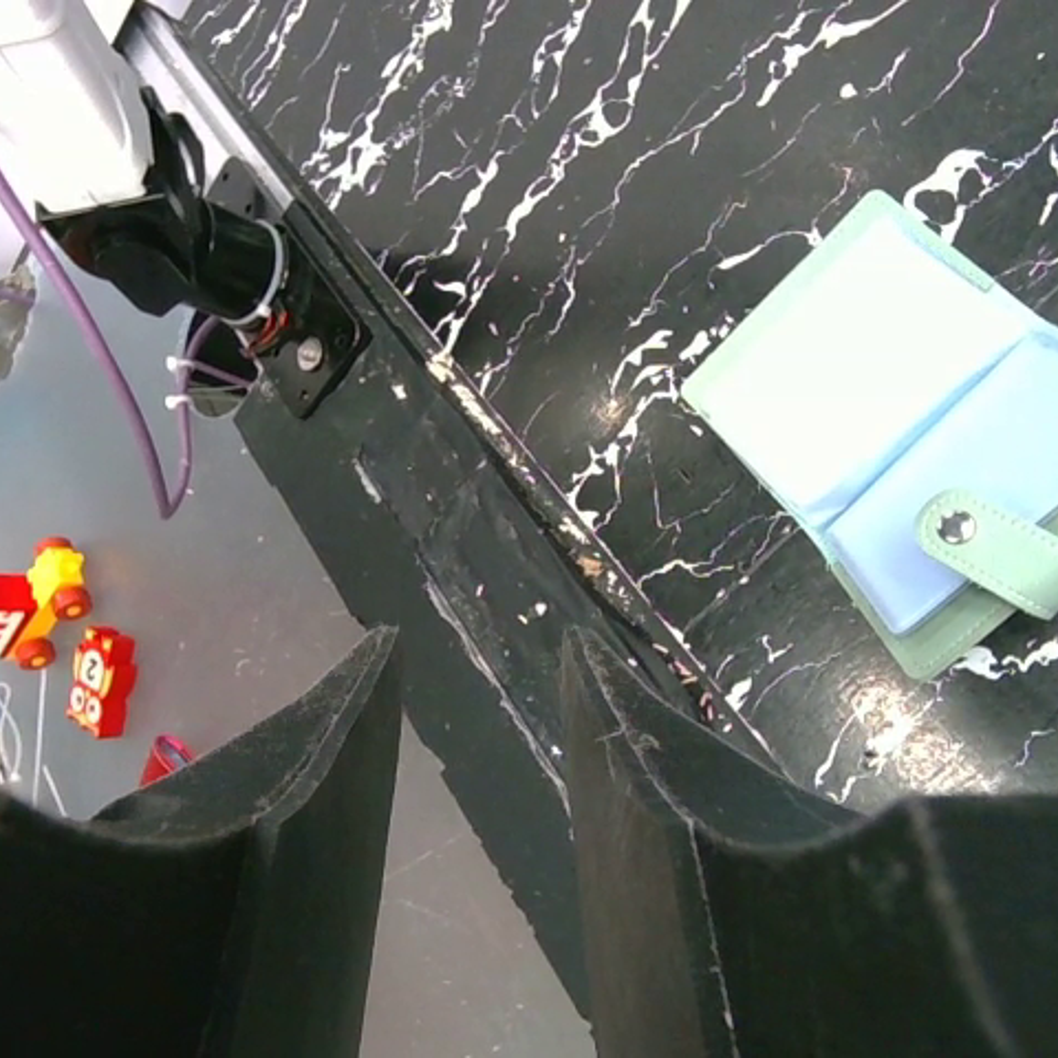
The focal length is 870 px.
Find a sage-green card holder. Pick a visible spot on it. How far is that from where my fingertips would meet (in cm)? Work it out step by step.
Where the fingertips would meet: at (479, 652), depth ≈ 14.9 cm
Sage-green card holder: at (955, 446), depth ≈ 28.1 cm
Ahead = object depth - fingertip depth = 28.1 - 14.9 = 13.2 cm
Right of the fingertips ≈ 15.5 cm
Down from the fingertips ≈ -5.0 cm
Distance = sqrt(ahead^2 + right^2 + down^2) = sqrt(13.2^2 + 15.5^2 + (-5.0)^2) = 21.0 cm
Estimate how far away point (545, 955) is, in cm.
37.9
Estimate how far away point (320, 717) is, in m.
0.102
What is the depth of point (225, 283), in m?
0.485
